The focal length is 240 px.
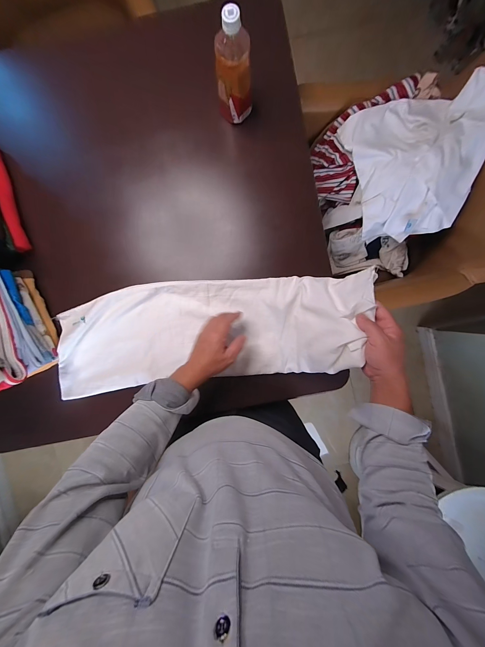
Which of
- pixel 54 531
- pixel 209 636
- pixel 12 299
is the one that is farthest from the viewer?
pixel 12 299

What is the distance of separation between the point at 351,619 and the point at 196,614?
0.10 metres

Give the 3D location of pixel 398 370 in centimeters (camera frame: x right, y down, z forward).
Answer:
(25.5, 7.6, 39.3)

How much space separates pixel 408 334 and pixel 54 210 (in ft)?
5.37

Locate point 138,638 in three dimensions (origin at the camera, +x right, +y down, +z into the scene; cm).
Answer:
(-6.6, 20.0, 15.3)

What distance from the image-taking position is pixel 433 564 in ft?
0.84

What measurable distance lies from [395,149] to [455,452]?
1.50 metres

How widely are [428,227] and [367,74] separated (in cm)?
130.5

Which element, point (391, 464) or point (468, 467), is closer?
point (391, 464)

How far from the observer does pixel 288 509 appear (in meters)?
0.24

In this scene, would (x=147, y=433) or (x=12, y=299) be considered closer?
(x=147, y=433)

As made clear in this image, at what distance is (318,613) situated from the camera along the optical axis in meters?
0.16

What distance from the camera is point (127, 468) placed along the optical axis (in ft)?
1.18

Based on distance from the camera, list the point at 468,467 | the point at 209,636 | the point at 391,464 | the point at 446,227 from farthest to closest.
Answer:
the point at 468,467 → the point at 446,227 → the point at 391,464 → the point at 209,636

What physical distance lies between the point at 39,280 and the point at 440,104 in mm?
1201

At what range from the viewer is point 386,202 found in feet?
2.36

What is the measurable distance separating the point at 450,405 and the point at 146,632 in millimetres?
1586

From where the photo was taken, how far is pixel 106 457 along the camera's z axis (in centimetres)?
35.0

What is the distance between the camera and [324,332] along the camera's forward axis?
0.47 meters

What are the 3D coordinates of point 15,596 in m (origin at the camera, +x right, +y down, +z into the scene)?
(-0.202, 0.243, 0.214)

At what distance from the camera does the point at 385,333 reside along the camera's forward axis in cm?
40.5

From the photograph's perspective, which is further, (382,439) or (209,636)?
(382,439)

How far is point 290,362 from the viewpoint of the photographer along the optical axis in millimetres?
578
